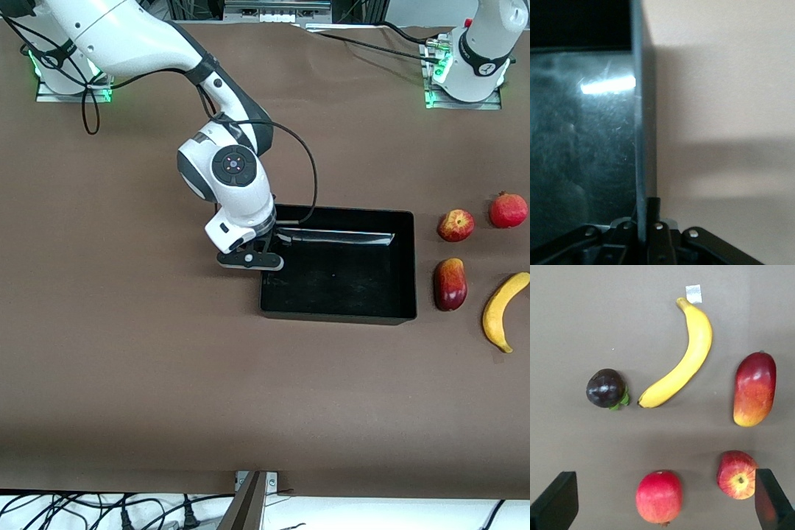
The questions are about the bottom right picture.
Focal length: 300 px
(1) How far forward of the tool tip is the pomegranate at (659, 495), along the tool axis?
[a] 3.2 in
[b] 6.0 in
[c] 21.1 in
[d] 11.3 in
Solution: d
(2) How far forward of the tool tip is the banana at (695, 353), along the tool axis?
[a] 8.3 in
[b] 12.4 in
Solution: b
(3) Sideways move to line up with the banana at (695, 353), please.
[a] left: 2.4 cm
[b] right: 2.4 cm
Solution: b
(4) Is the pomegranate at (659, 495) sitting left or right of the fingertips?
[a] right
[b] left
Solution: b
